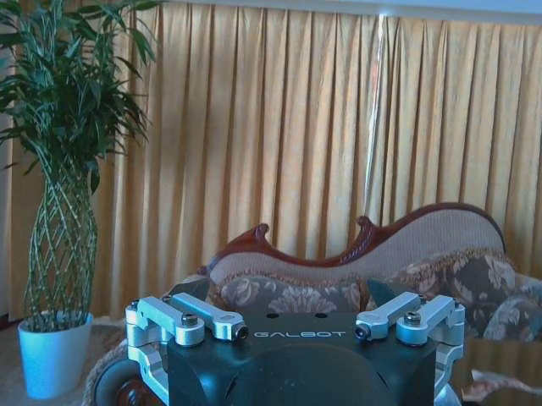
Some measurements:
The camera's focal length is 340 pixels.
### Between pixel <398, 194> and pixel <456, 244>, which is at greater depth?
pixel <398, 194>

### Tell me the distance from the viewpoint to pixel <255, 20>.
2.33 metres

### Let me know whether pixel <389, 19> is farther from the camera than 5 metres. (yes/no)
no

